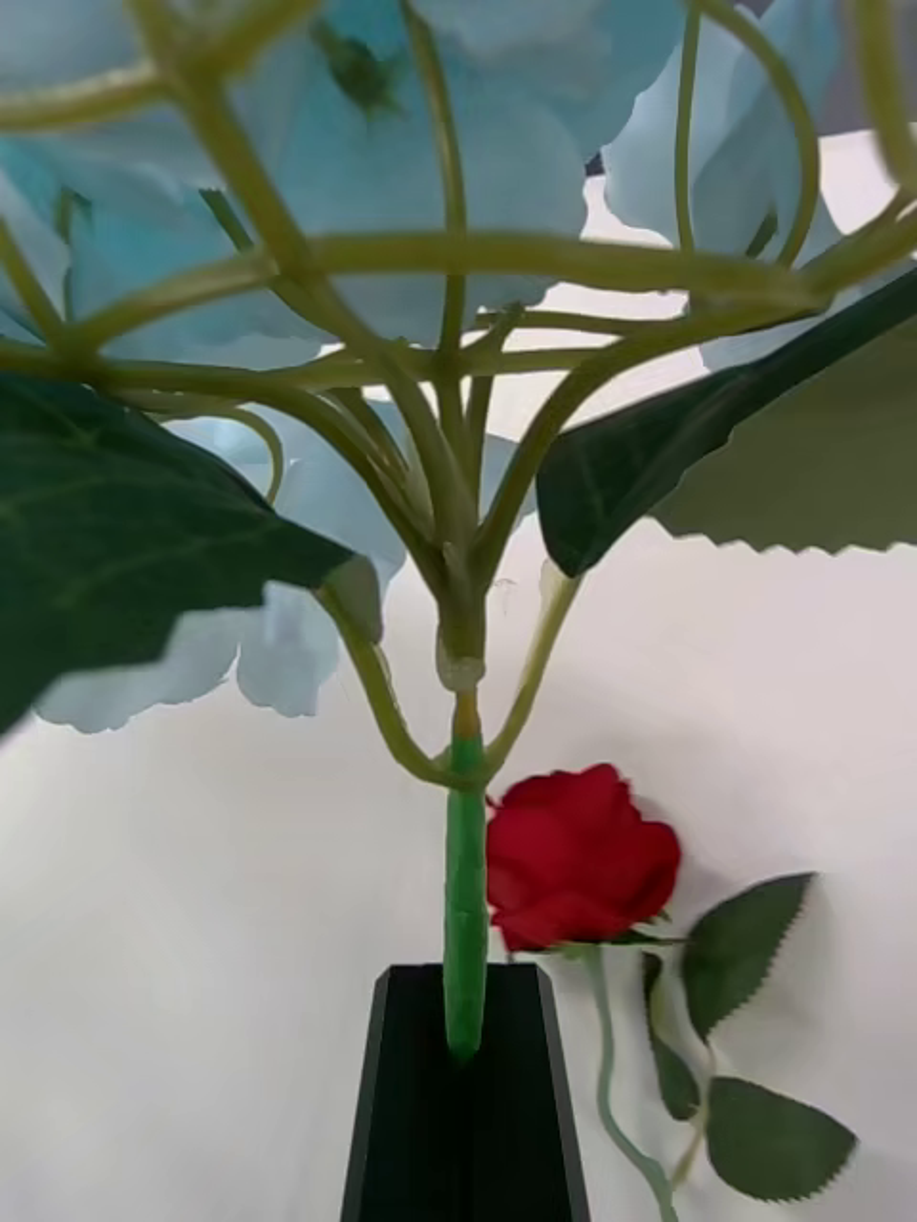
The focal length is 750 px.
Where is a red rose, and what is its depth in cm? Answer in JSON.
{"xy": [553, 860], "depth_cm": 26.9}
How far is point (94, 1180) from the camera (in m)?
0.449
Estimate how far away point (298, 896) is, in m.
0.406
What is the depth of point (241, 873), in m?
0.433
